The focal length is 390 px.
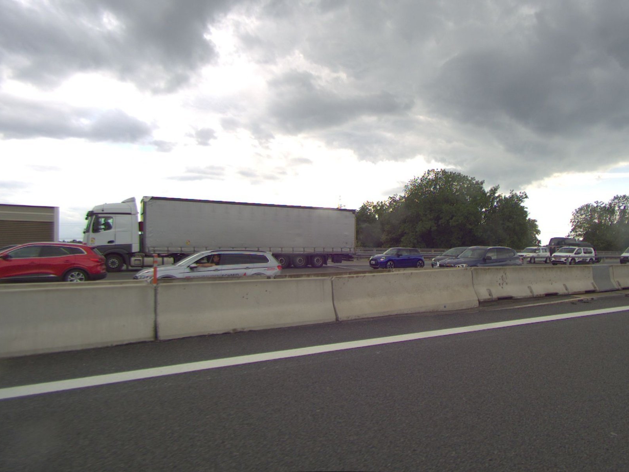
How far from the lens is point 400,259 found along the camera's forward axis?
25.4 meters

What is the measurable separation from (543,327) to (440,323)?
1801 millimetres

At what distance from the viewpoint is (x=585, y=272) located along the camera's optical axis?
11712 mm

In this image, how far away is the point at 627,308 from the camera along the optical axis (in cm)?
854

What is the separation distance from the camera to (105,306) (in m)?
5.70

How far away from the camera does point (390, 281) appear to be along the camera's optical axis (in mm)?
8191

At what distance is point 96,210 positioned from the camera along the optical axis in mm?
20970

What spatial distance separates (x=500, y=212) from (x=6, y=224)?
70613 mm

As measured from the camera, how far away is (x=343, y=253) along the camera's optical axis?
88.7 feet

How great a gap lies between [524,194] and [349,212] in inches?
2362

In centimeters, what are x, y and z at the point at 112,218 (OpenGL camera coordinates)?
(-1060, 88, -2111)

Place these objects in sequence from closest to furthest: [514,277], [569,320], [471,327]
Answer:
[471,327], [569,320], [514,277]

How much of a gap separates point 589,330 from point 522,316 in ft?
4.46

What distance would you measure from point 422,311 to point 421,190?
241 ft

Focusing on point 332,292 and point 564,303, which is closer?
point 332,292

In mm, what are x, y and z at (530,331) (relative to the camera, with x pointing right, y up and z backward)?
(3665, -1560, -6349)

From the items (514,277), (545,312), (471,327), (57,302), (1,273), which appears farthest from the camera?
(1,273)

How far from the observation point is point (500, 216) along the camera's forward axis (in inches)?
2867

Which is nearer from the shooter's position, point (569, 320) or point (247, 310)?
point (247, 310)

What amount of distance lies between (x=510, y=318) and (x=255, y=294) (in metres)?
4.92

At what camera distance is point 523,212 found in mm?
69427

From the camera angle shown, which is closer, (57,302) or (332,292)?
(57,302)

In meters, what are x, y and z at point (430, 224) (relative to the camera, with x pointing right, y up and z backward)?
(23.25, 2.34, -76.00)
